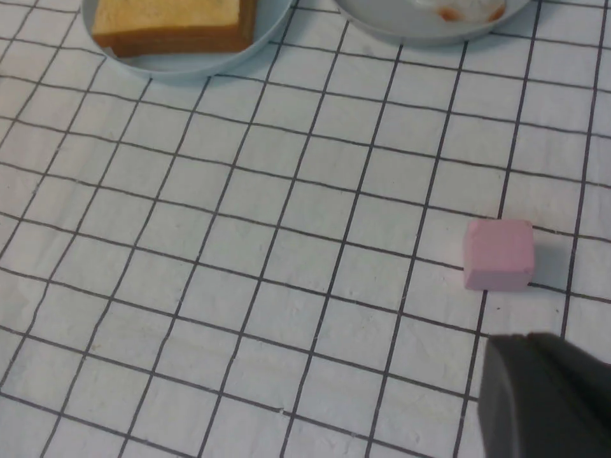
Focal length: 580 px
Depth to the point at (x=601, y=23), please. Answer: 454 mm
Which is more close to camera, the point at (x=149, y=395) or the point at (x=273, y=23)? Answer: the point at (x=149, y=395)
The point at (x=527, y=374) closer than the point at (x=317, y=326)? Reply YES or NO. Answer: YES
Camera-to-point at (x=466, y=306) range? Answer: 372 mm
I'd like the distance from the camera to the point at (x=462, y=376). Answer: 353 mm
